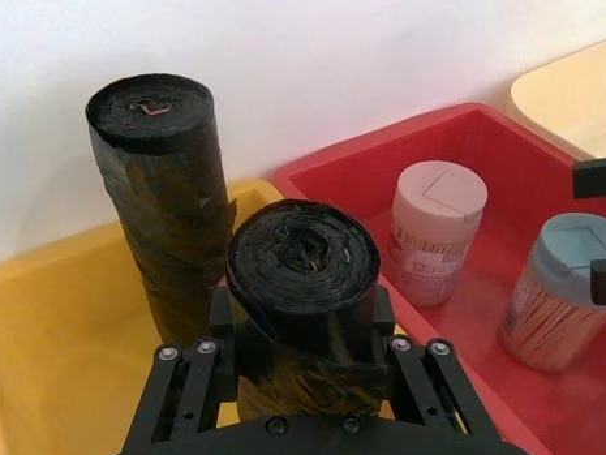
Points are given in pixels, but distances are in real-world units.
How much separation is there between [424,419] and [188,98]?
144 mm

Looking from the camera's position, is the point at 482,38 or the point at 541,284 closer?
the point at 541,284

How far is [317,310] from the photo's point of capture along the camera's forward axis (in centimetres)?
13.2

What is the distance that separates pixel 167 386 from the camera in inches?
5.33

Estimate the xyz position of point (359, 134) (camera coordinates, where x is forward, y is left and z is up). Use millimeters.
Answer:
(361, -38, 63)

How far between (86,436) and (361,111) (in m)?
0.258

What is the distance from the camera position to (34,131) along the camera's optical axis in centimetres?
23.4

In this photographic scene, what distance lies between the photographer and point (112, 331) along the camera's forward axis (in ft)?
1.030

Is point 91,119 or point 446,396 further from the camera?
point 91,119

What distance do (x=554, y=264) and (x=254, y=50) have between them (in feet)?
0.613

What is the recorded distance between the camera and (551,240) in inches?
10.49

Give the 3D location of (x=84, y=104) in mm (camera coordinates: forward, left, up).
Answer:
(240, 102, 57)

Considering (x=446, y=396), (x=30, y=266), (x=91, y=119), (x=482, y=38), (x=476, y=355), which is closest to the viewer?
(x=446, y=396)

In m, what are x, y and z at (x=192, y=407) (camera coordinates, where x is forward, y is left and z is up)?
(0.129, 0.029, -0.047)

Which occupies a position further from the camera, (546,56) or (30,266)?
(546,56)

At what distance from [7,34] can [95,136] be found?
6.1 centimetres

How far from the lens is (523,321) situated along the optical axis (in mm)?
291

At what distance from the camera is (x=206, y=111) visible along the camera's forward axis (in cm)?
19.5

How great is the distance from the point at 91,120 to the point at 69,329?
0.161 meters

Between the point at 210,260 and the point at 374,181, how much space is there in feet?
0.584

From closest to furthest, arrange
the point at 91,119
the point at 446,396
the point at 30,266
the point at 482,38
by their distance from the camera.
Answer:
the point at 446,396 → the point at 91,119 → the point at 30,266 → the point at 482,38

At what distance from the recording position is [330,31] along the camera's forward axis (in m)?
0.293

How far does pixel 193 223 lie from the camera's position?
8.12 inches
